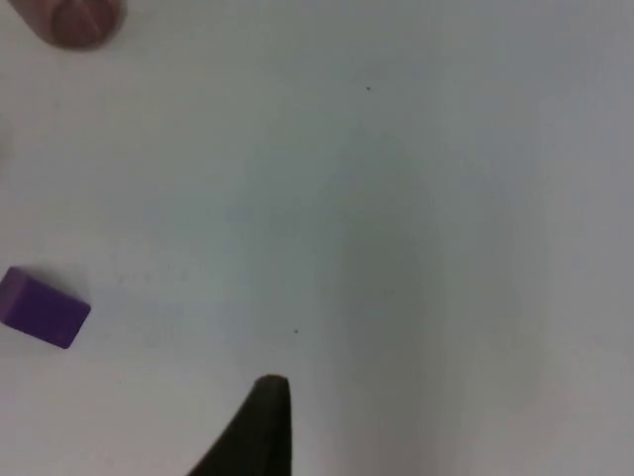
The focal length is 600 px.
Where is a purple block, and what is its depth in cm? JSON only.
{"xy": [34, 307], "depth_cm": 34.6}
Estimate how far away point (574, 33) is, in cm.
42.3
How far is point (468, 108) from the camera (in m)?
0.41
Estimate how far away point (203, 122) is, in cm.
40.8
